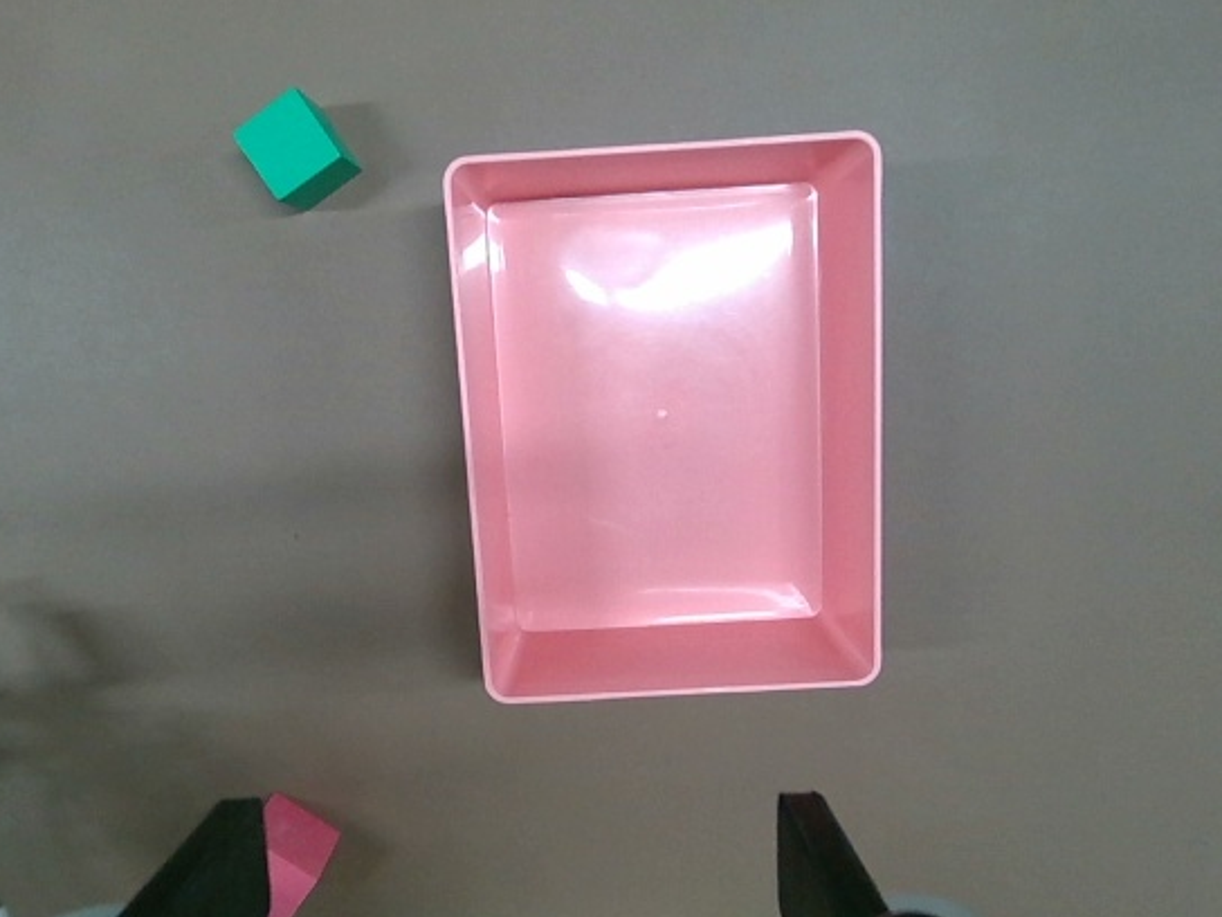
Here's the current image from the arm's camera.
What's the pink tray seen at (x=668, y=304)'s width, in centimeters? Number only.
24.5
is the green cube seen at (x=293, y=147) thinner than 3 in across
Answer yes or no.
Yes.
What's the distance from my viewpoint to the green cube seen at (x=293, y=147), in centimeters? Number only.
52.6
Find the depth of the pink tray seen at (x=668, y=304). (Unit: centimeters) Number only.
58.3
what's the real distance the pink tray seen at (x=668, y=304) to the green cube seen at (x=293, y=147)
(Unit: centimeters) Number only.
25.5
